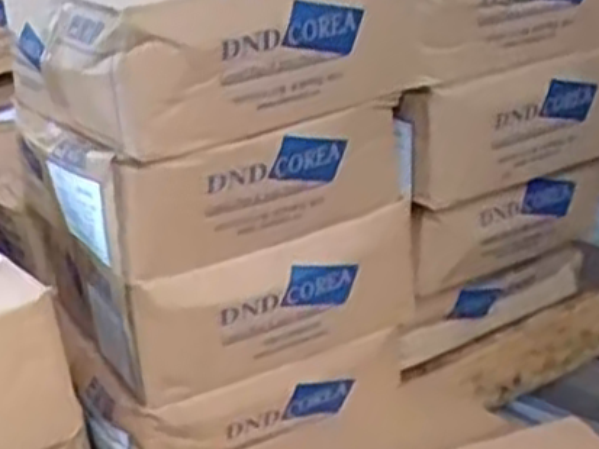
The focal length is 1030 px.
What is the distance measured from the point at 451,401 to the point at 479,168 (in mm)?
331

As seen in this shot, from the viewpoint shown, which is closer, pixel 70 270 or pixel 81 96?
pixel 81 96

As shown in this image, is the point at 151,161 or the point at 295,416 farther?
the point at 295,416

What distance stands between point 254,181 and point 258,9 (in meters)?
0.16

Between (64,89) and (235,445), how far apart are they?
388 mm

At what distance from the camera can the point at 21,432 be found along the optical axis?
885mm

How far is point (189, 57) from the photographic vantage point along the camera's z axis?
0.87 m

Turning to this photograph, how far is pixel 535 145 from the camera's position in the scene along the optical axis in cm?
114.3

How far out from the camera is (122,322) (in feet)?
3.15

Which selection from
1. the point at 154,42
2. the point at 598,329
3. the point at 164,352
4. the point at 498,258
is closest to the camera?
the point at 154,42

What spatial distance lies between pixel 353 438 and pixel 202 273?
10.98 inches

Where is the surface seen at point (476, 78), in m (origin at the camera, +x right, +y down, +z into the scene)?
(0.188, -0.156, 1.102)

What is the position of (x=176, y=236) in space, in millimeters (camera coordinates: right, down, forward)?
(-112, 11, 927)

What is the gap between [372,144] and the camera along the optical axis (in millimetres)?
1040

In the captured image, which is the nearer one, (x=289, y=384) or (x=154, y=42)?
(x=154, y=42)

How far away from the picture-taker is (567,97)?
1.14 meters

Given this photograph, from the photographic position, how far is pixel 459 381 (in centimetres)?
131.8

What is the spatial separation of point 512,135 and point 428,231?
0.14 meters

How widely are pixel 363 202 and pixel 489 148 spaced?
0.527 ft

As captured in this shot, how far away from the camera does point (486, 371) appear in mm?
1339

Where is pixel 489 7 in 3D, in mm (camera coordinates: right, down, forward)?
(202, -231, 1100)

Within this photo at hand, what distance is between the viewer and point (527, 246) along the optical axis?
1257 millimetres

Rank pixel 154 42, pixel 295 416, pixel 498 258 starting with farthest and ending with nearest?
1. pixel 498 258
2. pixel 295 416
3. pixel 154 42
